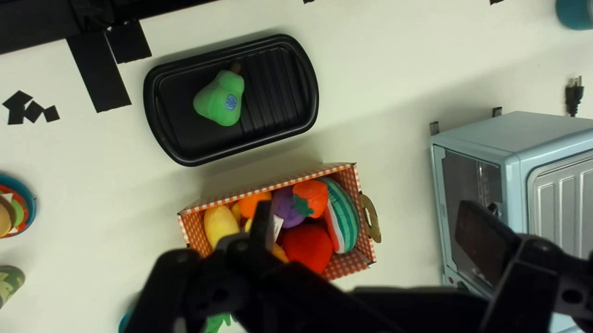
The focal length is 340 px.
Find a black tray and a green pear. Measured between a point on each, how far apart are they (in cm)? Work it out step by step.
Black tray: pixel (278, 88), depth ≈ 54.1 cm
Green pear: pixel (220, 99), depth ≈ 46.9 cm
Offset across the image ≈ 8.2 cm
Depth offset = 54.1 - 46.9 = 7.2 cm
Straight-line distance = √(offset across the image² + depth offset²) = √(8.2² + 7.2²) = 10.9 cm
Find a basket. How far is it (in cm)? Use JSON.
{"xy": [259, 189], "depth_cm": 48.4}
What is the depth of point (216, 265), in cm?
11.2
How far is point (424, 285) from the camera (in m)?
0.71
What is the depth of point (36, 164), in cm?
50.3
